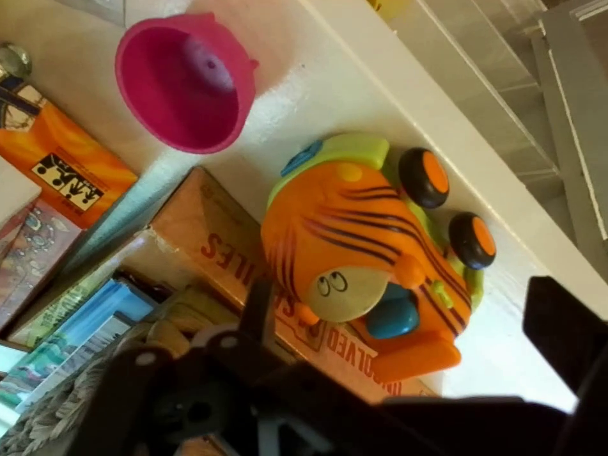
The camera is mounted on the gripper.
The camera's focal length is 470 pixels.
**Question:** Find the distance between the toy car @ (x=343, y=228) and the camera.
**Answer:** The camera is 7.7 inches from the toy car @ (x=343, y=228).

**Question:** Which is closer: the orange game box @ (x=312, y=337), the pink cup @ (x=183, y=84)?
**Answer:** The pink cup, by the look of it.

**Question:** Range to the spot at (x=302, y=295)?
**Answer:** The depth is 8.7 inches.

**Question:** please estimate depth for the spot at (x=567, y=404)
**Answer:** Approximately 12.3 inches.

